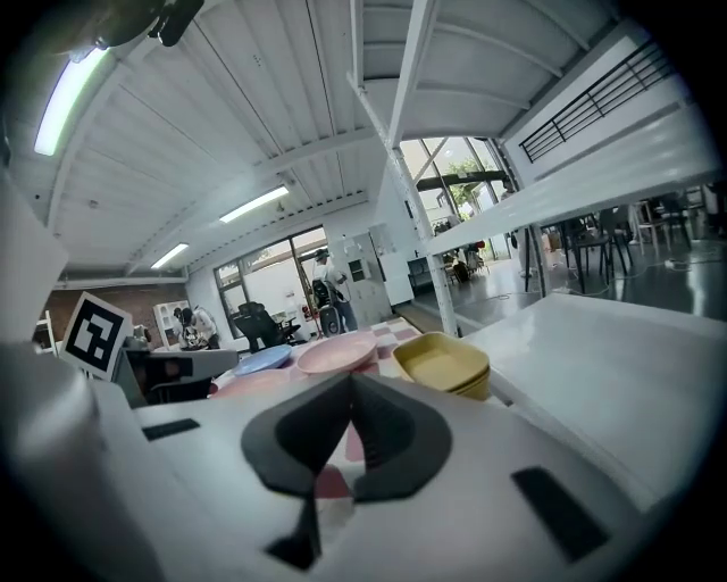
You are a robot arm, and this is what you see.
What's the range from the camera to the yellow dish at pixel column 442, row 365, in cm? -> ~27.6 centimeters
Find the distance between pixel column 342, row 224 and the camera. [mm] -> ~3767 millimeters
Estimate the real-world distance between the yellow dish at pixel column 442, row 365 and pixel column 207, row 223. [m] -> ~3.957 meters
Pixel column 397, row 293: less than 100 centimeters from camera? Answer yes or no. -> no
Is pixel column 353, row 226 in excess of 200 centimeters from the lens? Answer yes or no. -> yes
